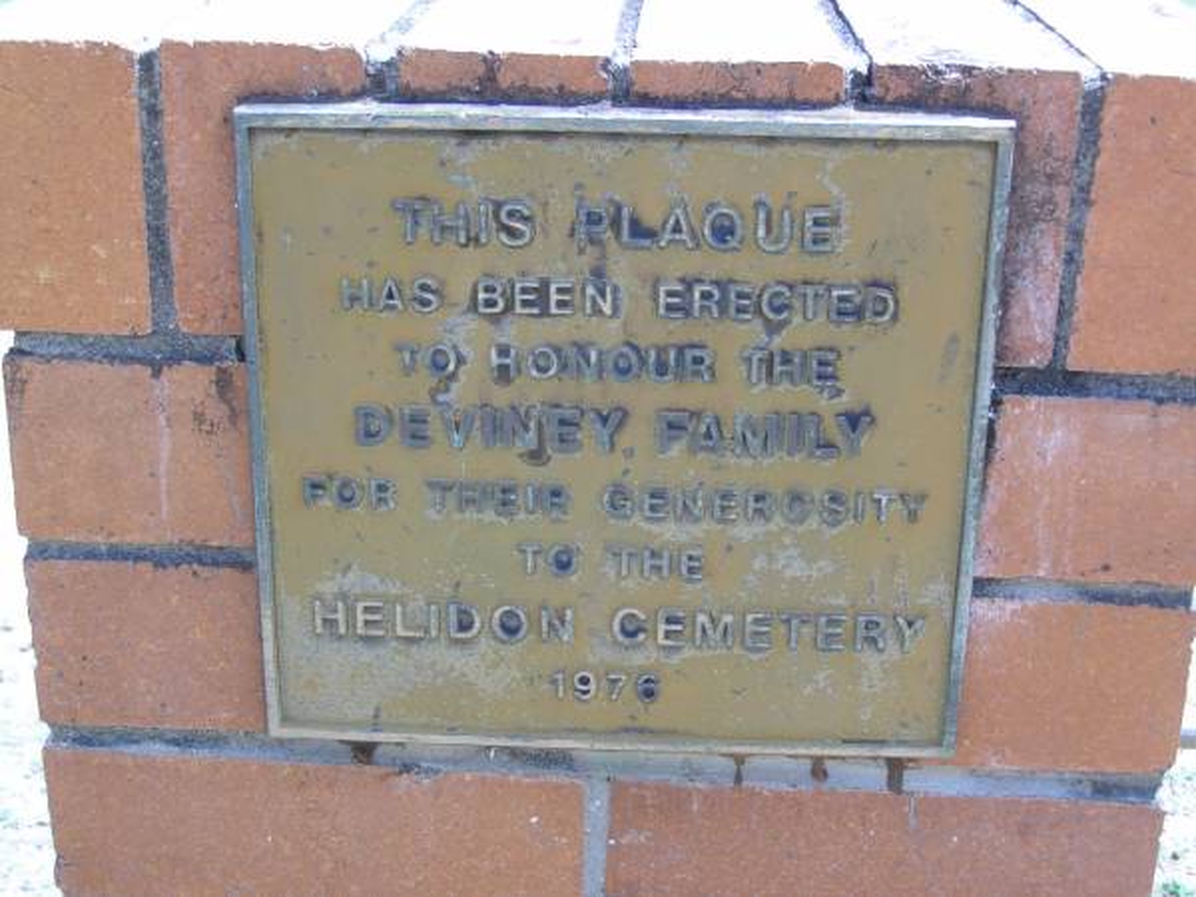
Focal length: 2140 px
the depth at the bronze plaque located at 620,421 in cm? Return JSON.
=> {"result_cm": 85.9}
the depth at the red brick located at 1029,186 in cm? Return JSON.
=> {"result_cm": 83.8}
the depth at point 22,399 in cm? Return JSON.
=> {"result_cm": 88.8}
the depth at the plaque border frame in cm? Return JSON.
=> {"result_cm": 82.2}
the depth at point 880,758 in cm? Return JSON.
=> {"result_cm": 91.8}
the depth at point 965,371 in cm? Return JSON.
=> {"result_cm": 84.8}
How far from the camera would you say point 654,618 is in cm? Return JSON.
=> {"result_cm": 88.8}
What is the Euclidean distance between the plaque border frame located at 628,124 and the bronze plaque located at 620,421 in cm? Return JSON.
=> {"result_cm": 11.9}
